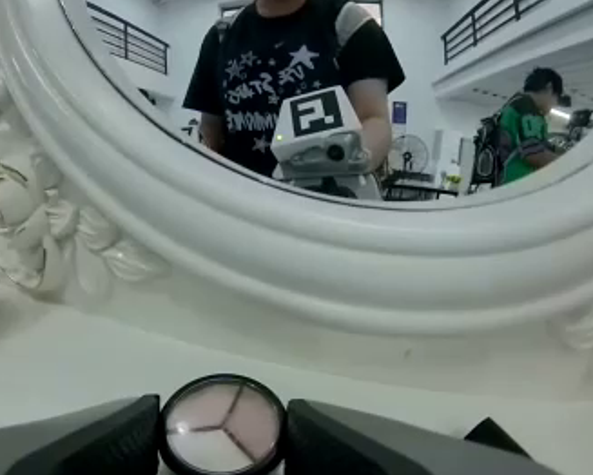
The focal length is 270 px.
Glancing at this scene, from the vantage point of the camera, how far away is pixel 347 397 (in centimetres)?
14.0

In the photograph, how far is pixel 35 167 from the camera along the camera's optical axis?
135mm

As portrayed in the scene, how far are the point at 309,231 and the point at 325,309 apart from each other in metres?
0.037

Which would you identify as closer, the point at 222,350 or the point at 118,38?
the point at 222,350

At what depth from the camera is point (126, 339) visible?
156 millimetres

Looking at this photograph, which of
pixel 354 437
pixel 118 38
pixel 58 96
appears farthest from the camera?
pixel 118 38

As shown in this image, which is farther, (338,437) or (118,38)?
(118,38)

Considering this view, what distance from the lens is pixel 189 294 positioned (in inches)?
5.92

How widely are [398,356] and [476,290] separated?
0.188ft

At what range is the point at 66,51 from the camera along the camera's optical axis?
11.3 cm

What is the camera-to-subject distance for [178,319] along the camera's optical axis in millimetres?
157

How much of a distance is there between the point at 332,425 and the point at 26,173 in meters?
0.231

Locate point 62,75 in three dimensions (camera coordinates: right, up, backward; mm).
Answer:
(-121, 96, -106)

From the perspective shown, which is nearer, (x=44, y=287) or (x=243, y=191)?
(x=243, y=191)

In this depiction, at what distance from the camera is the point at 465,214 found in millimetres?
119

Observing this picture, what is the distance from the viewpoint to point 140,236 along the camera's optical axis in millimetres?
127

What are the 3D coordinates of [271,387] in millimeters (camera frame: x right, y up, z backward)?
(-12, -84, -141)

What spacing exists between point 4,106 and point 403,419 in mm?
326

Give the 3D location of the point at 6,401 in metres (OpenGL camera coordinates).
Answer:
(-0.158, -0.091, -0.082)

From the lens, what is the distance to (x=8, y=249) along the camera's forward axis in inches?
6.20

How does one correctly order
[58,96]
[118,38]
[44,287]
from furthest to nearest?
[118,38], [44,287], [58,96]

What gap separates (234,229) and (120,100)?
10.7cm

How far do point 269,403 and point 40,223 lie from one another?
0.199 meters
